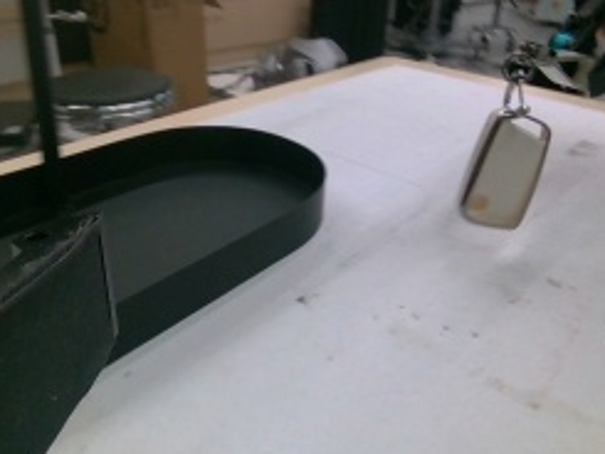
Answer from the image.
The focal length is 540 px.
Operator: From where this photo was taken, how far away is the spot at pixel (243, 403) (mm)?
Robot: 227 millimeters.
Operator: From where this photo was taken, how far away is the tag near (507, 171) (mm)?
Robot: 316 millimeters.
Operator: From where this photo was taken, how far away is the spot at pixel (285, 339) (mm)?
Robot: 260 millimeters.
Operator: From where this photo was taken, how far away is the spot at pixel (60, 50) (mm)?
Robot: 2283 millimeters.
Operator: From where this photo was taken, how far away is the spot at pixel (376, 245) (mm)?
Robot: 335 millimeters.
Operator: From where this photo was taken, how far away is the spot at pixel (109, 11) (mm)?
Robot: 2150 millimeters.
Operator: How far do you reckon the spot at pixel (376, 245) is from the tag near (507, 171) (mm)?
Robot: 90 millimeters.
